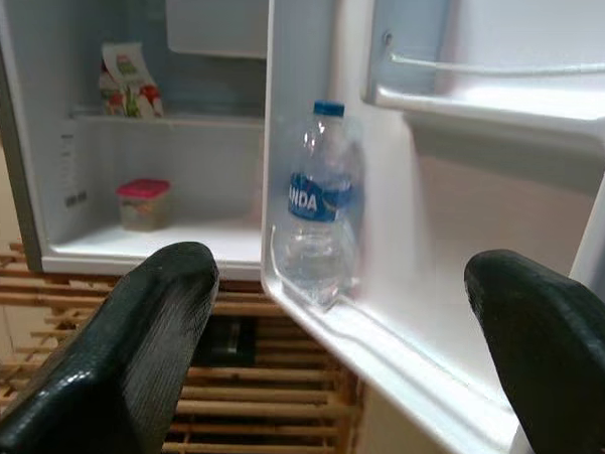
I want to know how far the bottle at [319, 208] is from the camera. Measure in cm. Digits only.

37.4

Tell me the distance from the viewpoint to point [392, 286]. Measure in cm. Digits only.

38.3

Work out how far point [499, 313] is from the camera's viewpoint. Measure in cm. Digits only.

8.6

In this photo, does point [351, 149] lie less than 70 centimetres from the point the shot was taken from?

Yes.

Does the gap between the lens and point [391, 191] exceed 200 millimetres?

Yes.

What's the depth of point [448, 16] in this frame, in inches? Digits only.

11.2

